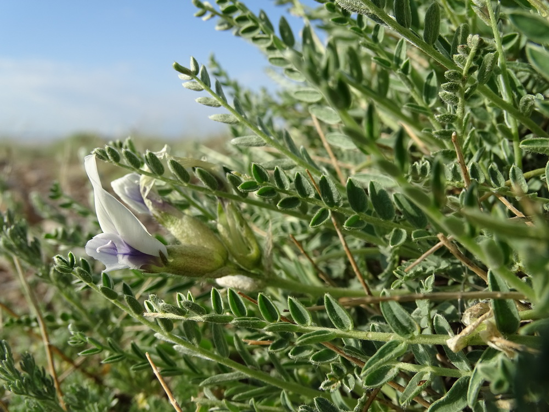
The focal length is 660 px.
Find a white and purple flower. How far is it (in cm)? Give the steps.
Position in the image: (119, 230)
Endpoints: (84, 161), (140, 268)
Apparent size = √((140 − 84)² + (268 − 161)²) = 121 px
Real size ≈ 2.1 cm
Depth = focal length × real size / apparent size = 660 × 2.1 / 121 = 11.5 cm
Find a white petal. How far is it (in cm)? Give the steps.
Position in the image: (120, 216)
Endpoints: (84, 162), (153, 255)
Apparent size = √((153 − 84)² + (255 − 162)²) = 116 px
Real size ≈ 2.1 cm
Depth = focal length × real size / apparent size = 660 × 2.1 / 116 = 11.9 cm
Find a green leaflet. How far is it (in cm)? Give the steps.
Position in the image: (503, 306)
Endpoints: (492, 240), (512, 333)
Apparent size = √((512 − 492)² + (333 − 240)²) = 95 px
Real size ≈ 1.3 cm
Depth = focal length × real size / apparent size = 660 × 1.3 / 95 = 9.0 cm
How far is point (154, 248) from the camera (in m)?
0.12
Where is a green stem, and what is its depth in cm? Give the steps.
Position in the image: (216, 356)
Endpoints: (86, 282), (325, 396)
Apparent size = √((325 − 86)² + (396 − 282)²) = 265 px
Real size ≈ 4.8 cm
Depth = focal length × real size / apparent size = 660 × 4.8 / 265 = 12.0 cm
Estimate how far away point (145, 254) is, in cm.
12.0
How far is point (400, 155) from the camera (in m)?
0.08
